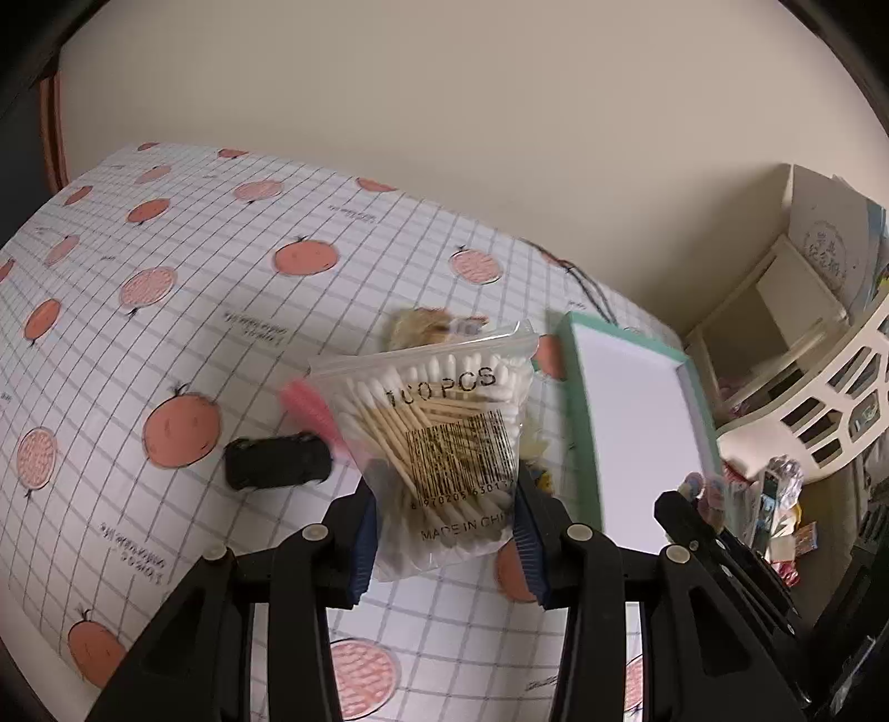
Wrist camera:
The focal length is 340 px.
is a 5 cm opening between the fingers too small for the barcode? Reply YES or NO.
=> NO.
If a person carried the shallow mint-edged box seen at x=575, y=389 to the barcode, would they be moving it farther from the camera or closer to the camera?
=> Closer.
